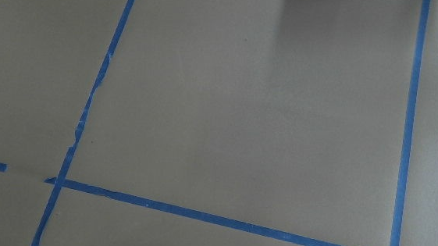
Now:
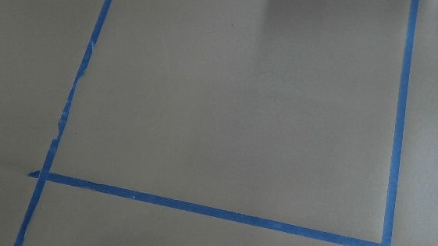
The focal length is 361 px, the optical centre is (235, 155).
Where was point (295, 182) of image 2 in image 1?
[304, 194]
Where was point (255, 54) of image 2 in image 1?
[267, 68]
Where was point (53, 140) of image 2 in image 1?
[70, 148]
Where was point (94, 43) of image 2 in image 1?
[111, 54]
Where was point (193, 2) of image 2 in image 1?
[208, 17]
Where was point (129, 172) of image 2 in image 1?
[143, 180]
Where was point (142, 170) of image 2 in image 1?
[155, 179]
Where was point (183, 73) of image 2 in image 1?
[197, 85]
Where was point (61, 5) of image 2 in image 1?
[80, 17]
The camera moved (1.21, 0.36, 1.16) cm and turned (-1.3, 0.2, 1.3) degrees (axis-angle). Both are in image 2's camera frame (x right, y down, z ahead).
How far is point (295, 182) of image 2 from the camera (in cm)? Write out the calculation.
Same point in image 1: (304, 194)
Lens distortion: small
Without the rotation = (304, 194) rotated by (1.3, -0.2, -1.3) degrees = (303, 184)
Shift in x = 303 - 295 = 8 px, too small to triangulate
Depth ≈ 41.8 cm
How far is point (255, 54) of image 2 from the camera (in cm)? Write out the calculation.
Same point in image 1: (267, 68)
Lens distortion: small
Without the rotation = (267, 68) rotated by (1.3, -0.2, -1.3) degrees = (264, 59)
Shift in x = 264 - 255 = 9 px, too small to triangulate
Depth ≈ 46.0 cm
